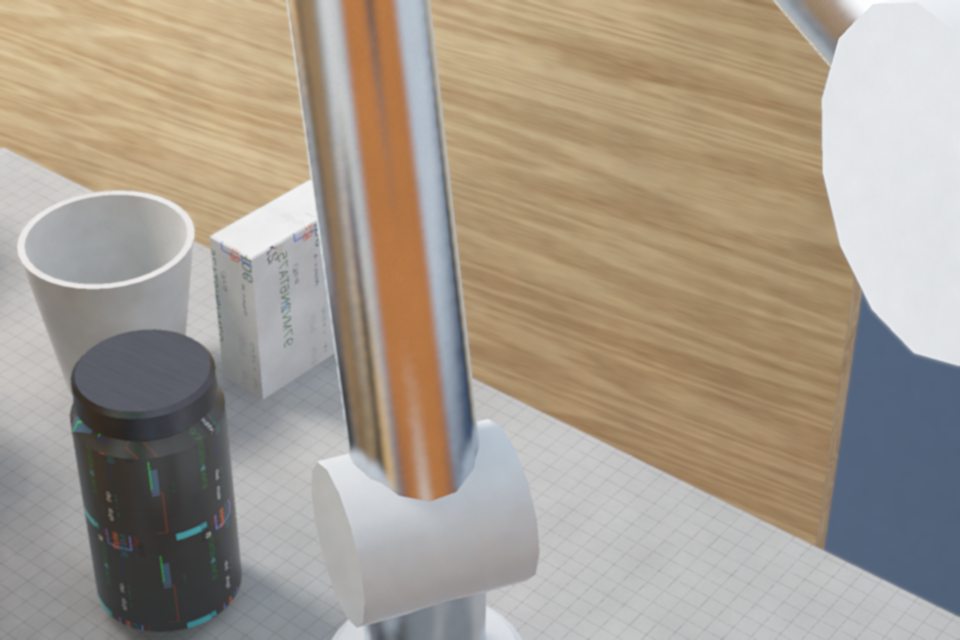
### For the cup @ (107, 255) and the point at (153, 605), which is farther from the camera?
The cup @ (107, 255) is further away.

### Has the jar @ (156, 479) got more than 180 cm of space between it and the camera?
No.

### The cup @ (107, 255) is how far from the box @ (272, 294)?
About 9.7 cm apart.

